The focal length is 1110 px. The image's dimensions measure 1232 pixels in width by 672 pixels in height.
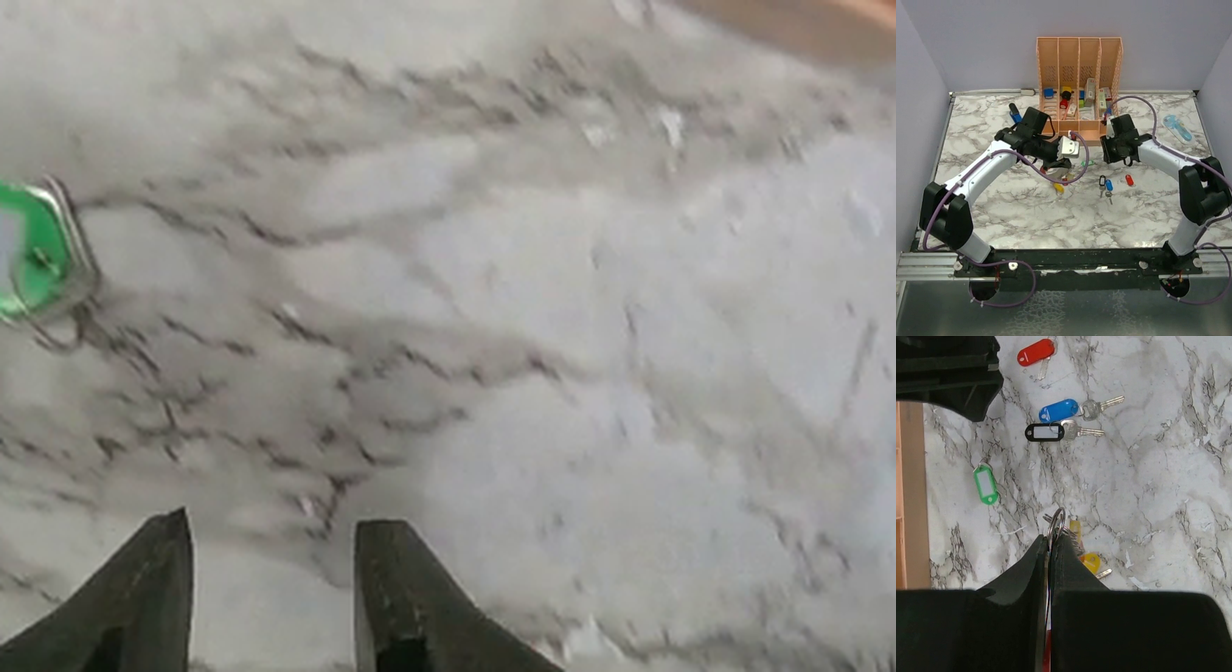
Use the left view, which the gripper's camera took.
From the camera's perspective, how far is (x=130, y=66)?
0.178m

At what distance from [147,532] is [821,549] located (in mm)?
124

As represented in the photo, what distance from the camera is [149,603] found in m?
0.105

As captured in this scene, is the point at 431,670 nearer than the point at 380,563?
Yes

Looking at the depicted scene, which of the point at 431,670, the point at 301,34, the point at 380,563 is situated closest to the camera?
the point at 431,670

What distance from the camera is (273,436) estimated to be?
191mm

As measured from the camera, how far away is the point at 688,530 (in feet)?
0.651

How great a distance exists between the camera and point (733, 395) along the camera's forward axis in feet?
0.636

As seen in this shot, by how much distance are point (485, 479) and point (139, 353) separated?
6.4cm

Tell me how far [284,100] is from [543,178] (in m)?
0.044

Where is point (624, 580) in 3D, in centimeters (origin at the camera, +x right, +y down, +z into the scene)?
(3.1, 4.4, 20.0)

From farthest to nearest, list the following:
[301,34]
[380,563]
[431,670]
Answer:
[301,34] > [380,563] > [431,670]

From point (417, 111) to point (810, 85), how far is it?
0.062 m

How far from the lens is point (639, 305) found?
0.190m

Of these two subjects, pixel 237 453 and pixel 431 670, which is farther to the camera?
pixel 237 453

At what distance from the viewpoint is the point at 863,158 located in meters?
0.187

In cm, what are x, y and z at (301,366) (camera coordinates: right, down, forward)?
(-2.5, 0.5, 18.9)

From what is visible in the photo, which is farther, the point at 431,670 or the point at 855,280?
the point at 855,280

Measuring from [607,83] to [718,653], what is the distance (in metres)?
0.102

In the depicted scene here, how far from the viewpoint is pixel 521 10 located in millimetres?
180

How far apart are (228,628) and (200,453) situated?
0.034 m

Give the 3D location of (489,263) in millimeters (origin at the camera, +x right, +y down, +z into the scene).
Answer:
(7, -12, 188)

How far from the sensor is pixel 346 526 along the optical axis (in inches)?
7.69
